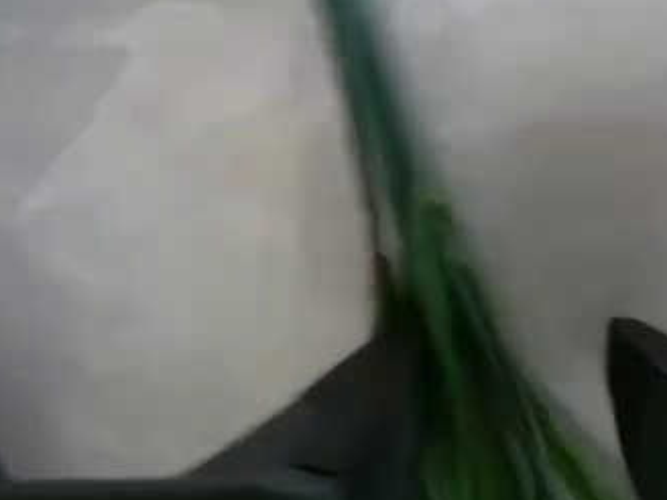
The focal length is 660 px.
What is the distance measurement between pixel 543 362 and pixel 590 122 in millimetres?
44

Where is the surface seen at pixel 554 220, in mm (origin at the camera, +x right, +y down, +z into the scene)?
(38, -5, 109)

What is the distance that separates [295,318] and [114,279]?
38 mm

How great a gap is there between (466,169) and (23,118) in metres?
0.086

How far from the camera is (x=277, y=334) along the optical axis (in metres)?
0.135

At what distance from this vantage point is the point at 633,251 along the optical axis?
10.8 centimetres

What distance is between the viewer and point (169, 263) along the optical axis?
138mm

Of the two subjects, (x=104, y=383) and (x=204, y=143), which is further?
(x=104, y=383)

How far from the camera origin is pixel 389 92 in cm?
11.0

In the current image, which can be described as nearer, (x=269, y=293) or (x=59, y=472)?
(x=269, y=293)

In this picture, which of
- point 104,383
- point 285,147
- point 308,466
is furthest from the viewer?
point 104,383

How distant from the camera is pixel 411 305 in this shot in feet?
0.398

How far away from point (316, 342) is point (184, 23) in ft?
0.208

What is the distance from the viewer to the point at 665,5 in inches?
3.74

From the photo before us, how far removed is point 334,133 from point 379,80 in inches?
0.51

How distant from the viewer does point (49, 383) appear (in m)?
0.156

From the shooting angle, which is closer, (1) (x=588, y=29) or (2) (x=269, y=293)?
(1) (x=588, y=29)

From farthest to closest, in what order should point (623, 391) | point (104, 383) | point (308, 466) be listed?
1. point (104, 383)
2. point (623, 391)
3. point (308, 466)

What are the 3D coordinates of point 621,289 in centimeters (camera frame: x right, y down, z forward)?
(5.1, 0.7, 10.9)

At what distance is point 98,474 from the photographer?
0.527ft

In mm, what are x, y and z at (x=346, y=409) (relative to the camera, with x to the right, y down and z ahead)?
(2, 18, 74)

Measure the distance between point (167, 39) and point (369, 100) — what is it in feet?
0.128

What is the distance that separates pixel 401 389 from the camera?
8.0cm
